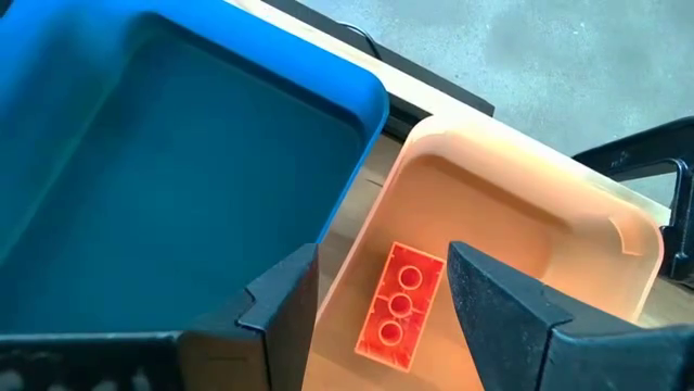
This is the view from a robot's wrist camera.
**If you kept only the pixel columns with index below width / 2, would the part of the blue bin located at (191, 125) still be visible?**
Yes.

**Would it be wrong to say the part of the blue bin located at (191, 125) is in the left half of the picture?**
No.

